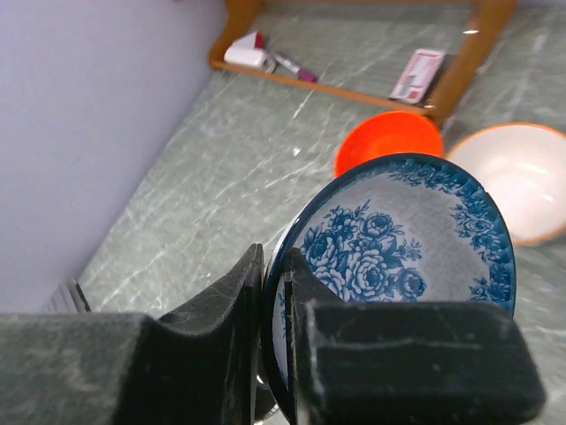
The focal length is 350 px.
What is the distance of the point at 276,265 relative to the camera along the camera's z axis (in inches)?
4.96

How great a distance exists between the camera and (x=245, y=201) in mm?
528

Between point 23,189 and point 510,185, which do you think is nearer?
point 510,185

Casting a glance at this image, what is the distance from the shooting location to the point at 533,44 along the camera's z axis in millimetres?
378

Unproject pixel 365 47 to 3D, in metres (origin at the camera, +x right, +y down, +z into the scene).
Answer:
(0.112, -0.240, 0.510)

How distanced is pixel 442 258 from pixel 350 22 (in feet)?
1.641

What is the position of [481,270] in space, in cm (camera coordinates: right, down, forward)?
(8.7, 2.7, 15.6)

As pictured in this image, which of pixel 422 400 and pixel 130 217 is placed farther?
pixel 130 217

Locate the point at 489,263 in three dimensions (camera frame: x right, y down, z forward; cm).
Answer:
(8.9, 2.4, 15.3)

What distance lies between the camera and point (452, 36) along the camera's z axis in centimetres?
43.5

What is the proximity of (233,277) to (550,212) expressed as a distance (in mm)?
286

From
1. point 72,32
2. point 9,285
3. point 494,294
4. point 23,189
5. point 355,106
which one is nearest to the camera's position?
point 494,294

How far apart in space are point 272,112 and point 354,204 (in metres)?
0.446

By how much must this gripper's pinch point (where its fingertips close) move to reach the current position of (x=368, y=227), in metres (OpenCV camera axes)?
(0.040, -0.008, 0.015)

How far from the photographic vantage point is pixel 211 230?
1.783 feet

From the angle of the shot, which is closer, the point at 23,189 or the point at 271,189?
the point at 271,189

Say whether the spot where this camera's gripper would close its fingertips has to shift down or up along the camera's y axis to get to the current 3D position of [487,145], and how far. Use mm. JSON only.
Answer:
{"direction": "up", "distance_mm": 77}

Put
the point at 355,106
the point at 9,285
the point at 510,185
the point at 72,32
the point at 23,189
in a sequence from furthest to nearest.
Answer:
the point at 9,285, the point at 23,189, the point at 72,32, the point at 355,106, the point at 510,185

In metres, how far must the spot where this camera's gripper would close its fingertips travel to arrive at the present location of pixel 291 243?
0.019

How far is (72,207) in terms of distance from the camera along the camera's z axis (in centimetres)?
67.1

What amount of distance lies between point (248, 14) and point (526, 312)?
2.244 ft

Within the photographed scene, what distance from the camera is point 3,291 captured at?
65.6 cm

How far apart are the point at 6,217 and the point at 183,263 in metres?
0.347

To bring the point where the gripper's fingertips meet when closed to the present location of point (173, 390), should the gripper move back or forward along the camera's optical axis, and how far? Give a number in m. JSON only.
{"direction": "back", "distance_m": 0.114}

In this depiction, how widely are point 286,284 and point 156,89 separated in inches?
26.43

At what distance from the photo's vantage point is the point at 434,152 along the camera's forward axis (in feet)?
1.114

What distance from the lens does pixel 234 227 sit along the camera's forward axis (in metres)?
0.519
